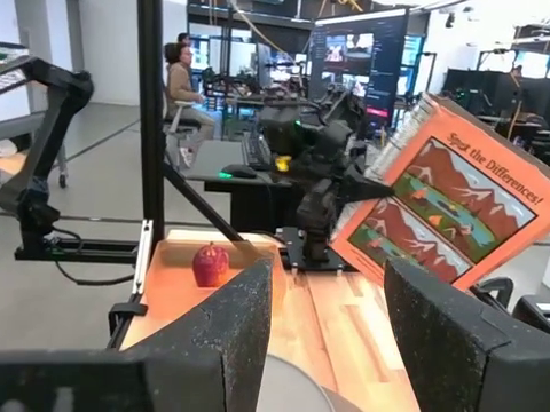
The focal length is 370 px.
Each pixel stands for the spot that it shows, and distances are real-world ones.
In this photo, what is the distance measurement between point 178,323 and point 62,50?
6.728 meters

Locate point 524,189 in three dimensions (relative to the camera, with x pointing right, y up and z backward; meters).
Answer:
(0.316, 0.021, -0.450)

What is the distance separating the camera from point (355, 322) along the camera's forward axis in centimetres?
69.7

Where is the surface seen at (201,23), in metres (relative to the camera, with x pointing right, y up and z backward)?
(-0.958, 2.390, -4.922)

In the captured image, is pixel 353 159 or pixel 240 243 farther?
pixel 240 243

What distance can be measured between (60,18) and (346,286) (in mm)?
6359

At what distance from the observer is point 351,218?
0.613m

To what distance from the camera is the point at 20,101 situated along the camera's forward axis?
3.380 m

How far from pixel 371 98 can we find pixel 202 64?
4151mm

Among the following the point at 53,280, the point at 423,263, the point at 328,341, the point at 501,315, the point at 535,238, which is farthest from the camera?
the point at 53,280

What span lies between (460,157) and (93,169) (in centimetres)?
400.6

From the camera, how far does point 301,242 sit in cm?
94.6

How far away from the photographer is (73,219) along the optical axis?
280.5 centimetres

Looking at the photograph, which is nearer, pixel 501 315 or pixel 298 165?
pixel 501 315

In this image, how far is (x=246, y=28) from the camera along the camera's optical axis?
471.6 cm

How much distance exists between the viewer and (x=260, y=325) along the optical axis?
8.8 cm

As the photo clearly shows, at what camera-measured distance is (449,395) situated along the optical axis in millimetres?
68

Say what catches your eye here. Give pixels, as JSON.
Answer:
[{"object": "person", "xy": [178, 70]}]
